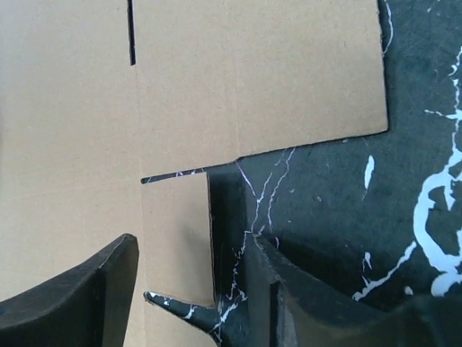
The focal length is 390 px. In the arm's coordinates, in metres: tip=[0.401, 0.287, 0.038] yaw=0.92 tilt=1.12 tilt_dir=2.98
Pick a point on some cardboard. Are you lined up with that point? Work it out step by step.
Cardboard: at (254, 77)
Going straight down, the gripper lands at: (225, 239)
Error right in the image ≈ 0.019 m
Error up in the image ≈ 0.065 m
Image right, in the arm's axes = (cos(yaw), sin(yaw)) = (cos(0.92), sin(0.92)) = (0.606, 0.796)
Image up, in the arm's axes = (-sin(yaw), cos(yaw)) = (-0.796, 0.606)
Move = error right × image right + error up × image up = 0.019 × (0.606, 0.796) + 0.065 × (-0.796, 0.606) = (-0.040, 0.055) m
New position = tip + move = (0.401, 0.287) + (-0.040, 0.055) = (0.361, 0.342) m
Distance to move = √((-0.040)² + 0.055²) = 0.068 m
Lined up (within 0.02 m)? 0.068 ≥ 0.02, so no
